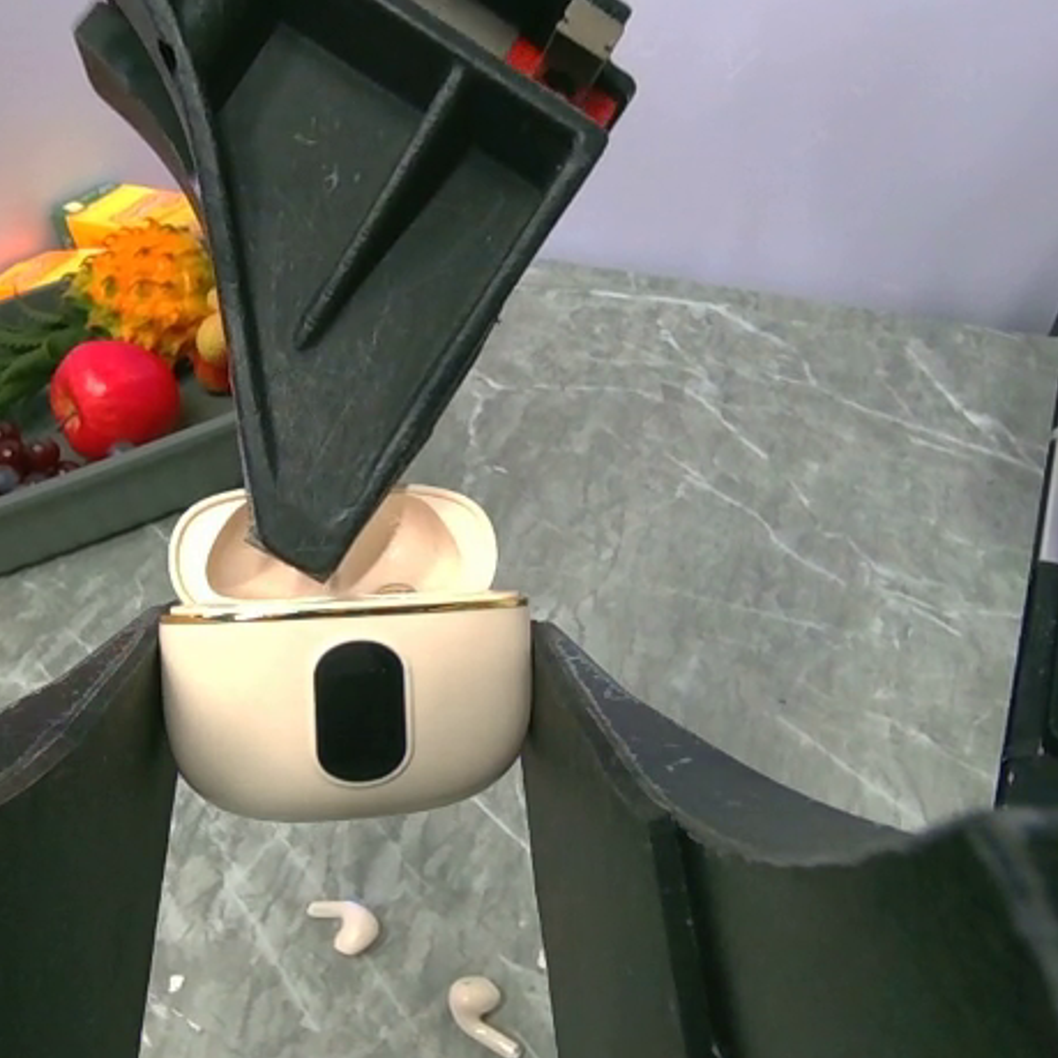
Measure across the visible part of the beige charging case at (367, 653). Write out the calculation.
Real size ≈ 5.1 cm
Edges: (163, 659), (529, 649)
Apparent size = sqrt((529 - 163)^2 + (659 - 649)^2) = 366 px
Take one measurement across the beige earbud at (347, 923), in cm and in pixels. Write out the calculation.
Real size ≈ 2.3 cm
Edges: (331, 902), (368, 949)
Apparent size = sqrt((368 - 331)^2 + (949 - 902)^2) = 60 px
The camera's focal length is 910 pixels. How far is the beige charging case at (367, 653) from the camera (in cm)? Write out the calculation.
Distance = focal length * real size / apparent size = 910 * 5.1 / 366 = 12.7 cm
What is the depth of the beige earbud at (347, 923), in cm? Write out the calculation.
Distance = focal length * real size / apparent size = 910 * 2.3 / 60 = 34.9 cm
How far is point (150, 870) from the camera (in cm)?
12.0
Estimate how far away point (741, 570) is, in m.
0.467
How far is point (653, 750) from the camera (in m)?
0.091
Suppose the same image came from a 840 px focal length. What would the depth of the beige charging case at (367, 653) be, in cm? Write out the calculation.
Distance = focal length * real size / apparent size = 840 * 5.1 / 366 = 11.7 cm
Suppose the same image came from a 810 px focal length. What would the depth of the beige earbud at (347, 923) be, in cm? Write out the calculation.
Distance = focal length * real size / apparent size = 810 * 2.3 / 60 = 31.0 cm
